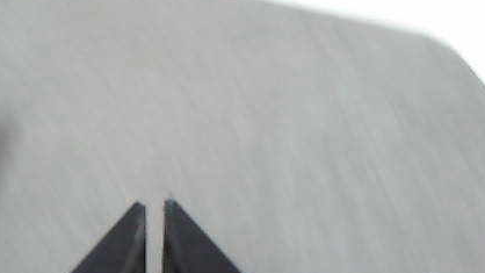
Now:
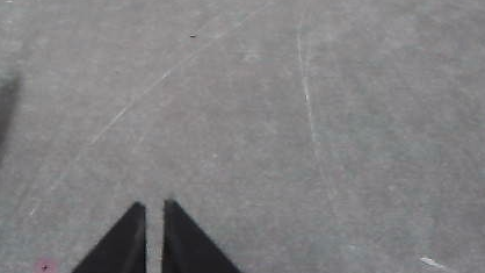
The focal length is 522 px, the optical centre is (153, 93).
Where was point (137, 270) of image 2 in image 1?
on the gripper
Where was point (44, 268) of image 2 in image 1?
out of view
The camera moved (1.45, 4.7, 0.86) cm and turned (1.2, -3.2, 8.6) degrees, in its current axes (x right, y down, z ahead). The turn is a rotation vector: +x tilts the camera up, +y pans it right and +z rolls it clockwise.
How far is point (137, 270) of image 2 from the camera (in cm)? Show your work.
In image 1: it moves with the camera, so can't triangulate
Estimated depth: about 9.9 cm
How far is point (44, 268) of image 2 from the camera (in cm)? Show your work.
In image 1: out of view, so can't triangulate
Estimated depth: about 24.9 cm
